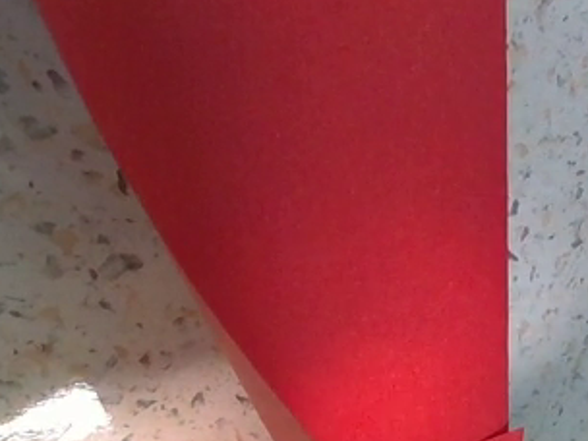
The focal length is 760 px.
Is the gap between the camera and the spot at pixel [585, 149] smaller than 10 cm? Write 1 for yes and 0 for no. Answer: 0
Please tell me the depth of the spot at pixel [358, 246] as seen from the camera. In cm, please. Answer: About 12.2 cm.
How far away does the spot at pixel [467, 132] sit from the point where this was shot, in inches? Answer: It's about 5.1 in away.
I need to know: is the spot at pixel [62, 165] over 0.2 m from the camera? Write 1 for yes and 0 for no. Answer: 0
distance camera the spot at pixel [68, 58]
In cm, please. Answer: The depth is 9.6 cm.
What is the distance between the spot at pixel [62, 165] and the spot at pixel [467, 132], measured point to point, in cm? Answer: The distance is about 6.7 cm.
